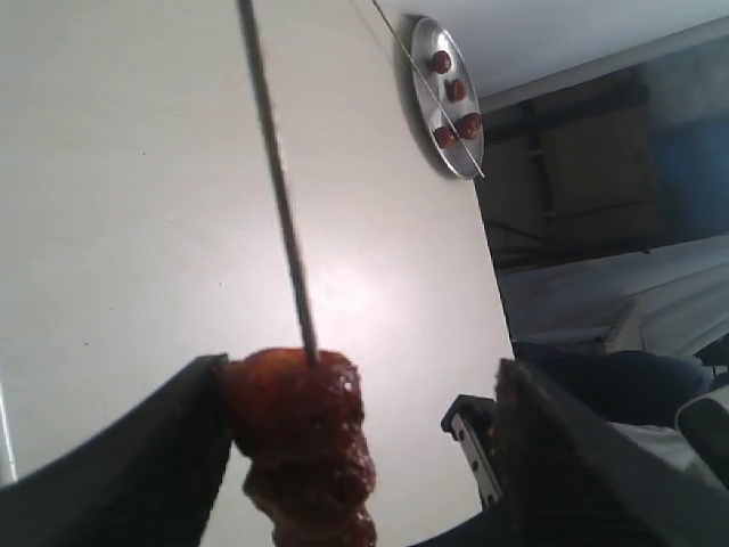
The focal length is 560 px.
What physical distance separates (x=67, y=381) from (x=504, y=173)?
2688 millimetres

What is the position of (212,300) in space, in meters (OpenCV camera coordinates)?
(-0.089, 0.031, 0.334)

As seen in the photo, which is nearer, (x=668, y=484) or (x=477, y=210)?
(x=668, y=484)

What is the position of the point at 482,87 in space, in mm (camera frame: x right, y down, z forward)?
(248, -334, 1167)

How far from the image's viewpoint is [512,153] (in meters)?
2.945

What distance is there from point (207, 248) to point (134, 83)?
0.101 m

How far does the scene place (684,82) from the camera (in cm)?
292.4

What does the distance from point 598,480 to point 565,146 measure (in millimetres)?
3402

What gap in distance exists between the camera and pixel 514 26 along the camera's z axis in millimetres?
827

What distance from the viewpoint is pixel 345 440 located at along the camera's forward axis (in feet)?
0.368

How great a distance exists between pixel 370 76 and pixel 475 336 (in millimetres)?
321

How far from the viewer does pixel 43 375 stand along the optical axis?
0.246 meters

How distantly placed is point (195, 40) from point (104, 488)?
346 mm

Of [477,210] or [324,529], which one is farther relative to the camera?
[477,210]

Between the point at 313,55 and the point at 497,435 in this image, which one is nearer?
the point at 497,435

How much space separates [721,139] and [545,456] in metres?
3.223

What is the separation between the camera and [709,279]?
63.94 inches

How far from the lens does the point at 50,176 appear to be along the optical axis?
10.46 inches

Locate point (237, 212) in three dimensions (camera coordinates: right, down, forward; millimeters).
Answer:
(-82, -23, 366)

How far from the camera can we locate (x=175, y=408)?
0.091 metres

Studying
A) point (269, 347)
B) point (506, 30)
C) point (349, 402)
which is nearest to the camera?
point (349, 402)

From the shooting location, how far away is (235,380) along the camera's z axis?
11.3cm

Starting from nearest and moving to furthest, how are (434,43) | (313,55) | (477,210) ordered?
(313,55), (434,43), (477,210)
